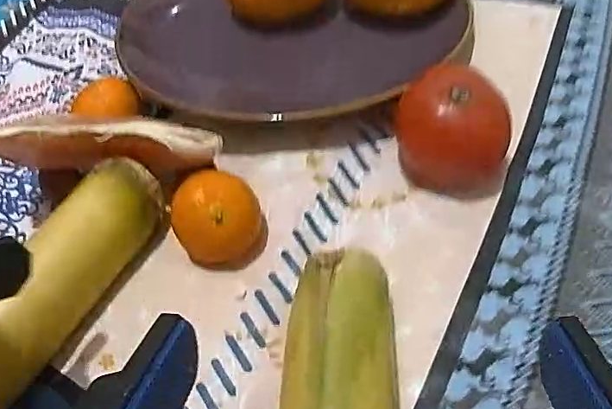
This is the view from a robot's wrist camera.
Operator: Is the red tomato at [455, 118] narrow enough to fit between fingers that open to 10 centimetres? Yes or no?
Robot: Yes
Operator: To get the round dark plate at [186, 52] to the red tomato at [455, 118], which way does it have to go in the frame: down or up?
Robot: Down
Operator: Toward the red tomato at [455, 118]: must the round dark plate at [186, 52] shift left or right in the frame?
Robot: Right
